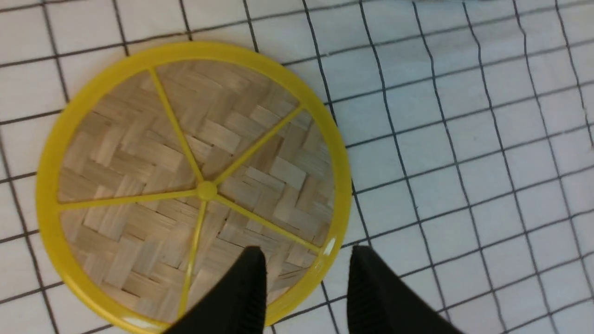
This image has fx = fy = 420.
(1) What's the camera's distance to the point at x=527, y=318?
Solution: About 370 mm
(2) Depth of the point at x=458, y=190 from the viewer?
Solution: About 360 mm
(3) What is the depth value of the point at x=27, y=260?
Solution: About 290 mm
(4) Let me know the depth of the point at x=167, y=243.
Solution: About 285 mm
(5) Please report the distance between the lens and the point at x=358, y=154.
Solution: About 343 mm
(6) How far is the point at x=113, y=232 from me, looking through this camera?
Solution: About 283 mm
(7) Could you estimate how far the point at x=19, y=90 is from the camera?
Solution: About 295 mm
